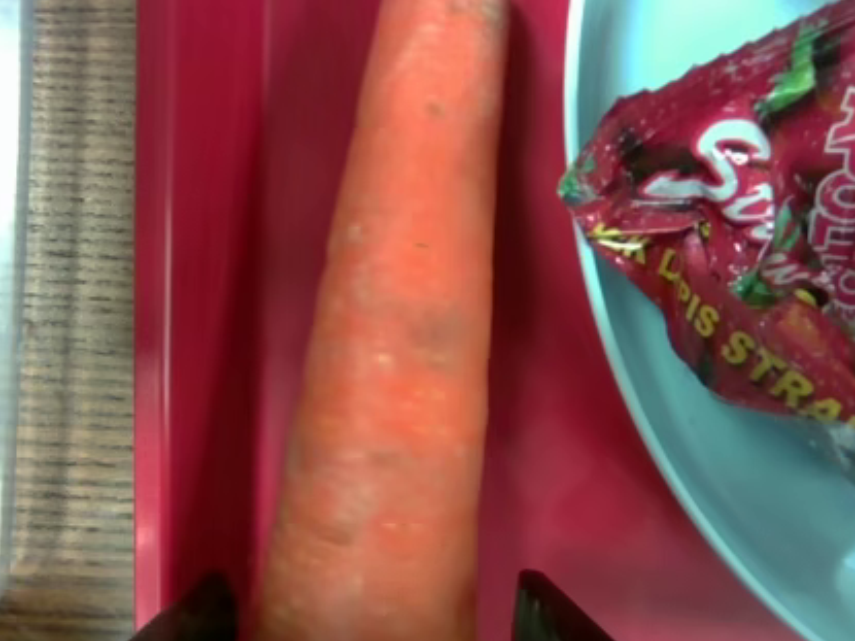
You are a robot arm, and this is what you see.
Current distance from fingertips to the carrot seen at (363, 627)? Estimated at 1.9 centimetres.
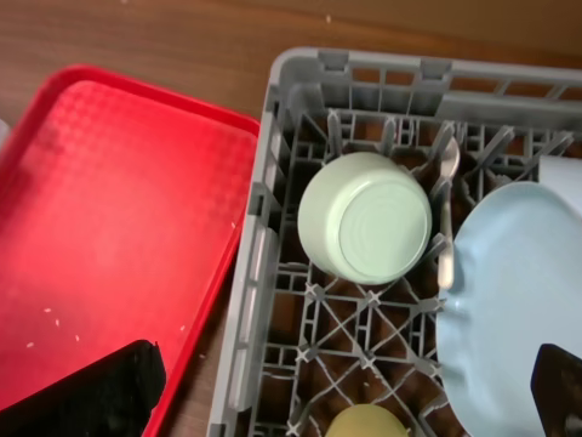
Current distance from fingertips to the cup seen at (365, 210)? Estimated at 22.2 centimetres.
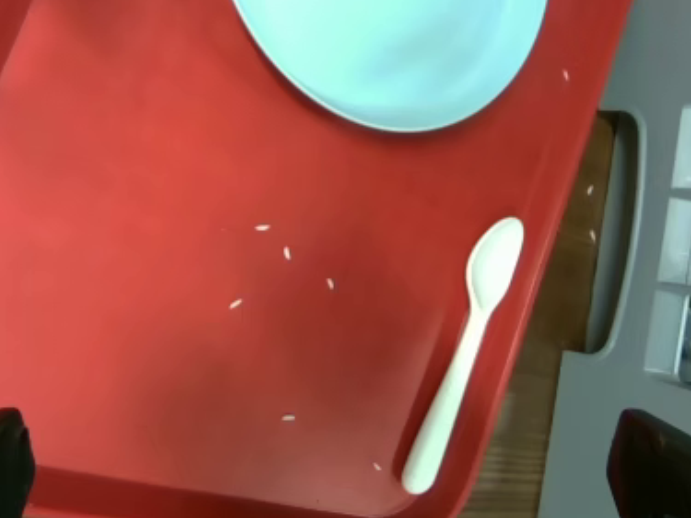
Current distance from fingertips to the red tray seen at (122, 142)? Estimated at 18.7 centimetres.
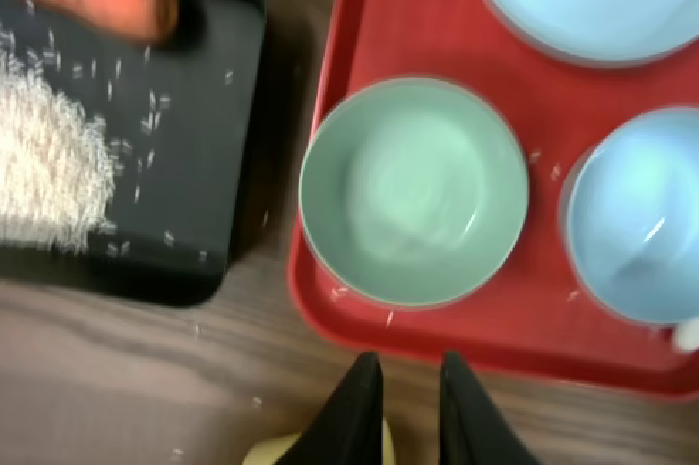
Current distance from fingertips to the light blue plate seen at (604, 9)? Estimated at 26.2 centimetres.
